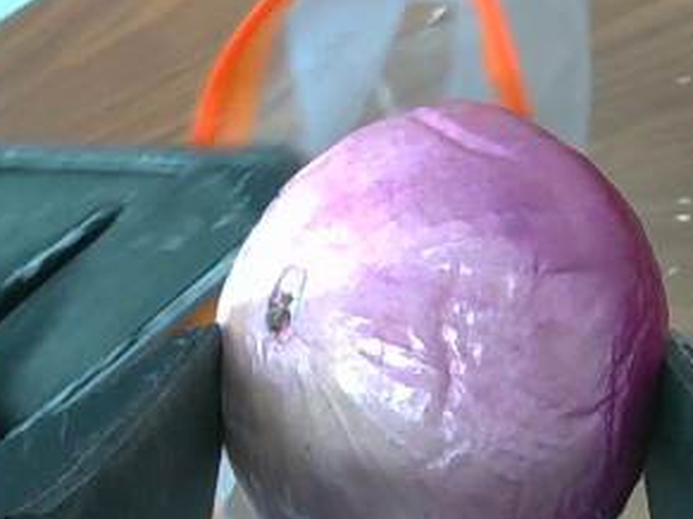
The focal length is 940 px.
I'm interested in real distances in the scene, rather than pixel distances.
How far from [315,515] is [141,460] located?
29 millimetres

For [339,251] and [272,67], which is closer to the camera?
[339,251]

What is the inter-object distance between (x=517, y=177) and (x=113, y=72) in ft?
1.710

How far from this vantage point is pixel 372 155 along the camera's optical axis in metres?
0.132

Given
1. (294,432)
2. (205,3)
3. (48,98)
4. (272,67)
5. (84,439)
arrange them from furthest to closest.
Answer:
1. (48,98)
2. (205,3)
3. (272,67)
4. (294,432)
5. (84,439)

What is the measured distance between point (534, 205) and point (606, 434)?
0.031m

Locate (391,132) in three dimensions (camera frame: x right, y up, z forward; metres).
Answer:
(0.007, 0.018, 0.134)

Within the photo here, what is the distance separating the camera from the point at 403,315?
119mm

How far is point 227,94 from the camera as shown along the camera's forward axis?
0.177 meters

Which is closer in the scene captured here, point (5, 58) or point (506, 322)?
point (506, 322)

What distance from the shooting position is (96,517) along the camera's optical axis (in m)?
0.090

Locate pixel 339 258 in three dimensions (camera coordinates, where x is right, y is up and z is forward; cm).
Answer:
(-0.1, 0.0, 12.4)

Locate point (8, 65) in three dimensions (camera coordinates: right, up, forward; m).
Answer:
(-0.245, 0.142, 0.705)

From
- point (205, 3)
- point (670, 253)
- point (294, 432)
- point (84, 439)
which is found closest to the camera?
point (84, 439)

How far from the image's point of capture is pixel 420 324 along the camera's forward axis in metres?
0.119

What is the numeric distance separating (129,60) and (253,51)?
1.459ft

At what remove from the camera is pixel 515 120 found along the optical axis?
13.5cm

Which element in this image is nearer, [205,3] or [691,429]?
[691,429]

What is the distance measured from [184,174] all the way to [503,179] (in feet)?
0.227

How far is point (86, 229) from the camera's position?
0.565 ft

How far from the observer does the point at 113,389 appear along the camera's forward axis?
0.119m

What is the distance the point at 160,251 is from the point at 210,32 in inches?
15.33

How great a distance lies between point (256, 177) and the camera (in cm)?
17.3
